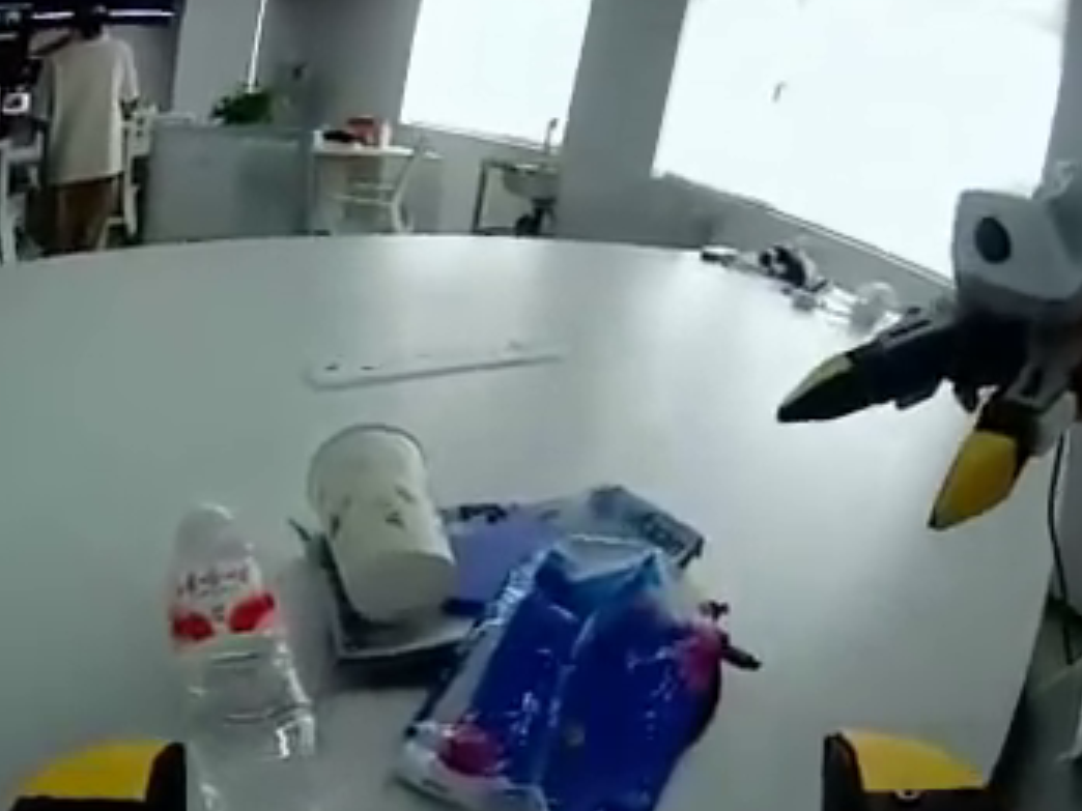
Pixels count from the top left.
With columns numbered from the left edge, is the column shift that would bring the plastic bottle at (253,737) to the centre negative or positive? Format: JSON
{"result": "positive"}
Suppose the image is rotated 180 degrees. Which of the white paper cup or the plastic bottle at (253,737) would end up nearer the top edge? Format: JSON
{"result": "the plastic bottle"}
With depth measured from the camera, does `depth(the plastic bottle at (253,737)) > depth(the white paper cup)` hold? Format: JSON
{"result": "no"}
Turning the camera which way, right or left, would fail to move the white paper cup toward the centre of the frame? Format: JSON
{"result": "right"}
Starting from the centre of the picture, which direction leads away from the white paper cup, right or left? Format: JSON
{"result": "right"}
